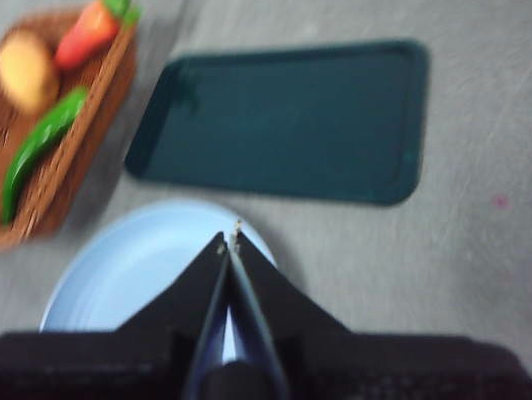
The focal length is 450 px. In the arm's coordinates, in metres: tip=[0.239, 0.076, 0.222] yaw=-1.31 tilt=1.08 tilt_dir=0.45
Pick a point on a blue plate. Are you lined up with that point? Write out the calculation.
Blue plate: at (131, 268)
Where the gripper would land if it went straight down: below the image
Gap right in the image ≈ -0.160 m
Gap up in the image ≈ 0.116 m
Image right, in the arm's axes = (cos(yaw), sin(yaw)) = (cos(-1.31), sin(-1.31)) = (0.258, -0.966)
Image up, in the arm's axes = (-sin(yaw), cos(yaw)) = (0.966, 0.258)
Move = gap right · image right + gap up · image up = -0.160 · (0.258, -0.966) + 0.116 · (0.966, 0.258) = (0.071, 0.184) m
New position = tip + move = (0.239, 0.076) + (0.071, 0.184) = (0.310, 0.260) m
Distance to move = √(0.071² + 0.184²) = 0.197 m
Lined up (within 0.02 m)? 0.197 ≥ 0.02, so no
